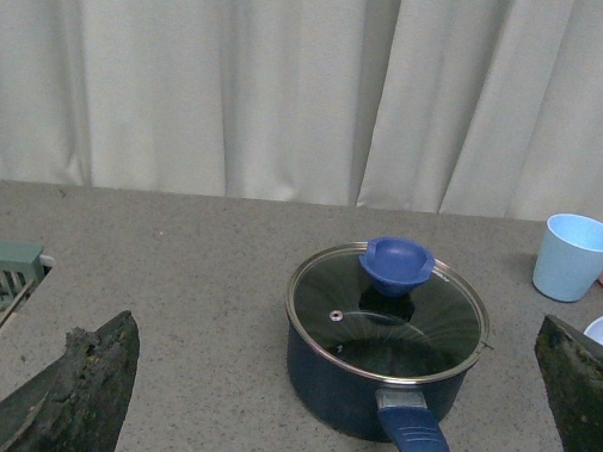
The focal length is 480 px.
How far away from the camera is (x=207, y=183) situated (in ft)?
2.324

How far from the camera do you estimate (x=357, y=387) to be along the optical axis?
34.5 centimetres

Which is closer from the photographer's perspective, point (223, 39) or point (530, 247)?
point (223, 39)

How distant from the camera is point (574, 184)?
2.286 ft

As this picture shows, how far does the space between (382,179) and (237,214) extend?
0.214 m

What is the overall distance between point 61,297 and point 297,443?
0.305 meters

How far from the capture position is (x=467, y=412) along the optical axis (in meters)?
0.419

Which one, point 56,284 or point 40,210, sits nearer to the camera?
point 56,284

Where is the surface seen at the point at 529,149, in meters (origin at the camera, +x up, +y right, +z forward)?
(0.107, 0.320, 0.679)

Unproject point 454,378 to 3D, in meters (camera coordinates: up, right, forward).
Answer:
(-0.112, 0.112, 0.348)

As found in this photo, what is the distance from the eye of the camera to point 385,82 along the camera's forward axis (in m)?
0.604

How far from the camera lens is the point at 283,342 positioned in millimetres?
471

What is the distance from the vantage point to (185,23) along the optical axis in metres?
0.589

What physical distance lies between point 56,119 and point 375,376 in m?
0.585

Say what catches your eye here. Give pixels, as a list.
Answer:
- pot (386,360)

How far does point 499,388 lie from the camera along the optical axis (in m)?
0.447

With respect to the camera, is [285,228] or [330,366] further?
[285,228]

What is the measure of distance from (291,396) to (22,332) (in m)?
0.277
